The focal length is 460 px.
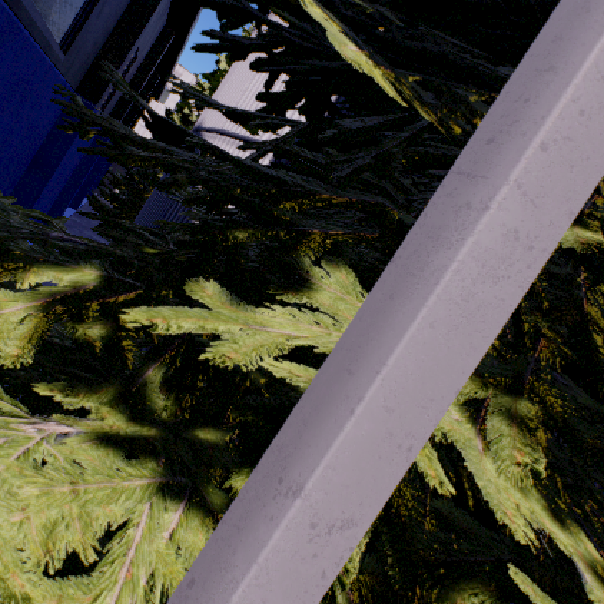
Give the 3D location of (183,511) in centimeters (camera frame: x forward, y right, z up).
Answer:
(193, -49, -86)

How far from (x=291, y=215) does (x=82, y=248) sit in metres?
1.46

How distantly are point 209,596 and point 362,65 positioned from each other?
1.63m

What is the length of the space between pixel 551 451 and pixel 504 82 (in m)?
2.00

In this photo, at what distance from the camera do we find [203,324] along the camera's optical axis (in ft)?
5.55

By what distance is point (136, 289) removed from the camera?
294cm

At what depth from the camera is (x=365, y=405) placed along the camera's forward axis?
82 centimetres

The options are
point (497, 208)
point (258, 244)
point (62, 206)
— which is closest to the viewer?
point (497, 208)

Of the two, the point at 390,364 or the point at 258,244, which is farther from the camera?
the point at 258,244

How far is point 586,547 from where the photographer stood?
1869mm

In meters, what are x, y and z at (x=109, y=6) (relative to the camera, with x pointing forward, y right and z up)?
(7.88, -3.54, 5.44)

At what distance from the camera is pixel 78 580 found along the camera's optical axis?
141 cm

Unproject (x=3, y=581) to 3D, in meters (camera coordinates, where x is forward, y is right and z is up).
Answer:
(1.27, -0.82, -0.77)

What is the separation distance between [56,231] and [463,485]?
3.38 metres

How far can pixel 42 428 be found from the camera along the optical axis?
6.13 ft

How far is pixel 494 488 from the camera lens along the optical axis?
1.68 meters

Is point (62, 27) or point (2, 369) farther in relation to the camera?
point (62, 27)

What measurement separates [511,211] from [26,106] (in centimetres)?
816

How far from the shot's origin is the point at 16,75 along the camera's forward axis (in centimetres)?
557

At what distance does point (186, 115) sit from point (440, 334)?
1020 inches

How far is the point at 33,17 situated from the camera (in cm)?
497

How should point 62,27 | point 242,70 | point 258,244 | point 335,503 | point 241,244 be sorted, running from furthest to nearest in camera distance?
point 242,70
point 62,27
point 258,244
point 241,244
point 335,503
